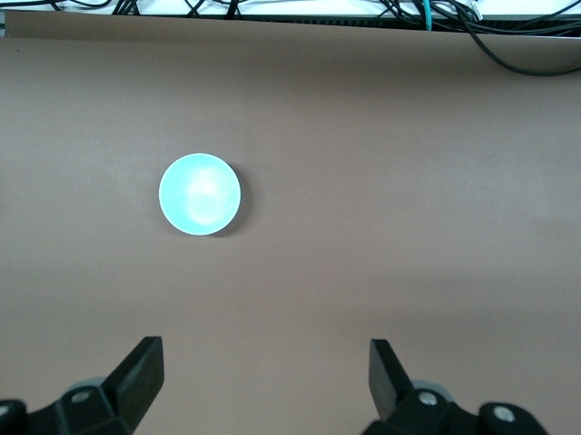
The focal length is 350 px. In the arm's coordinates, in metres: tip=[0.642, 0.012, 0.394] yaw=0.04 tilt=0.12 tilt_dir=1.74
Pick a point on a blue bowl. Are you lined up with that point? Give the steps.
Blue bowl: at (200, 194)
Spot straight below the gripper: (288, 257)
Error right in the image ≈ -0.136 m
Error up in the image ≈ 0.103 m
Image right, in the arm's axes = (cos(yaw), sin(yaw)) = (cos(0.04), sin(0.04)) = (0.999, 0.040)
Image up, in the arm's axes = (-sin(yaw), cos(yaw)) = (-0.040, 0.999)
Move = error right × image right + error up × image up = -0.136 × (0.999, 0.040) + 0.103 × (-0.040, 0.999) = (-0.140, 0.097) m
Target = tip + move = (0.642, 0.012) + (-0.140, 0.097) = (0.502, 0.109) m
Distance to move = √((-0.140)² + 0.097²) = 0.170 m
Lined up (within 0.02 m)? 0.170 ≥ 0.02, so no
